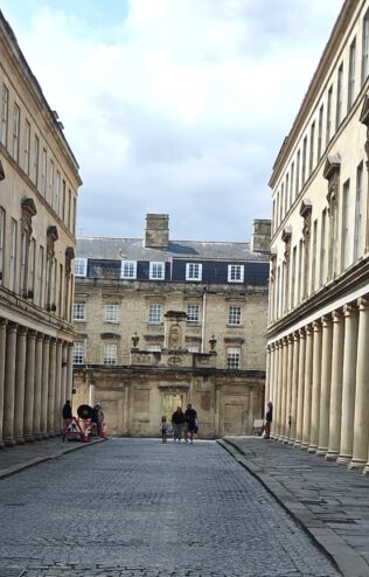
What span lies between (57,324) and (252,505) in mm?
36975

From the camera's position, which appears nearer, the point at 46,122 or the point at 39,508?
the point at 39,508

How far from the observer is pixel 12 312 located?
140ft

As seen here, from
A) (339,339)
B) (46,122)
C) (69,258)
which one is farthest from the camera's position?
(69,258)

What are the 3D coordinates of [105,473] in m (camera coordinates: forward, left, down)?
(30.50, 1.89, 4.42)

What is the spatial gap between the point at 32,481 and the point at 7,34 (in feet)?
60.5

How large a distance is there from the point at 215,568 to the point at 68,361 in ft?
171

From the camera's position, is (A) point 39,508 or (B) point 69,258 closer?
(A) point 39,508

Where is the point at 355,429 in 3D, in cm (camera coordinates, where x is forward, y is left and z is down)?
(3317, -439, 361)

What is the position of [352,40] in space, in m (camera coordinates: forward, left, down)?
(38.64, -5.11, -7.57)

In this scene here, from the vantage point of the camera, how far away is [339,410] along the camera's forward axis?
126 feet

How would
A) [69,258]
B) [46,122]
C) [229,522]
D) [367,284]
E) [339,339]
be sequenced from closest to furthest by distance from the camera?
1. [229,522]
2. [367,284]
3. [339,339]
4. [46,122]
5. [69,258]

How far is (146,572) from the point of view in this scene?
12.8 metres

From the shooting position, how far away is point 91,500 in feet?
71.1

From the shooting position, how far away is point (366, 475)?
3006cm

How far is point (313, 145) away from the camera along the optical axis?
1968 inches

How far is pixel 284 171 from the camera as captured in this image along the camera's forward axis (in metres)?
66.2

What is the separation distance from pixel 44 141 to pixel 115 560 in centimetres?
4109

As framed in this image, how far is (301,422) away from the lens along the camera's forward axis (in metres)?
50.0

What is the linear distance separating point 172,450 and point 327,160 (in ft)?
48.6

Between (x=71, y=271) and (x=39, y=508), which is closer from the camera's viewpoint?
(x=39, y=508)

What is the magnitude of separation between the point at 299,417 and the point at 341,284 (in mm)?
15180

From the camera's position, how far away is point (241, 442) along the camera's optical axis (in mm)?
59230
